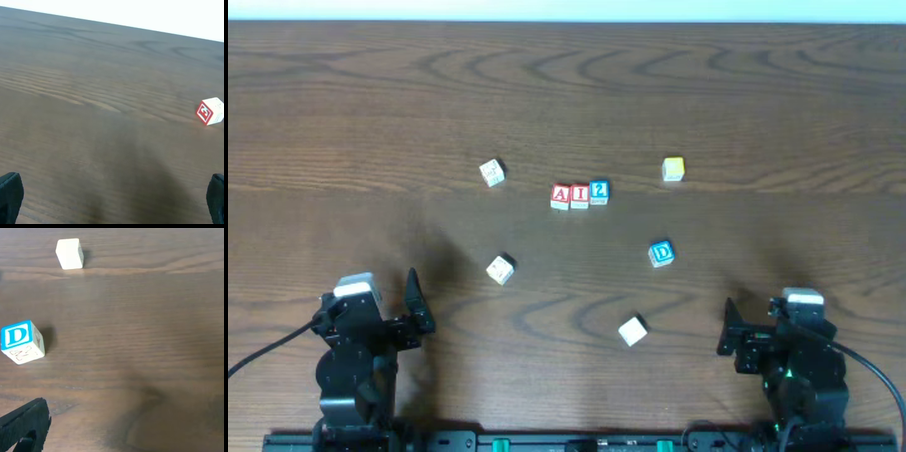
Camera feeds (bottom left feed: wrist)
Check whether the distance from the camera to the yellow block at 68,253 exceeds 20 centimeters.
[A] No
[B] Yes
[B] Yes
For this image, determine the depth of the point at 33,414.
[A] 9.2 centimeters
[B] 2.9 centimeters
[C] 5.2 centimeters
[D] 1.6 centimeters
[A] 9.2 centimeters
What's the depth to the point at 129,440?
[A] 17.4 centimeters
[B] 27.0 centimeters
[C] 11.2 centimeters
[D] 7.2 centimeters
[A] 17.4 centimeters
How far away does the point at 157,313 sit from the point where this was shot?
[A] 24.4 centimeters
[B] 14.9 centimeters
[A] 24.4 centimeters
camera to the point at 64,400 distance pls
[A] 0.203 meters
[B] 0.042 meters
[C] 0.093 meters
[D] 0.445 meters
[A] 0.203 meters
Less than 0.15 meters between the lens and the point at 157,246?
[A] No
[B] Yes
[A] No
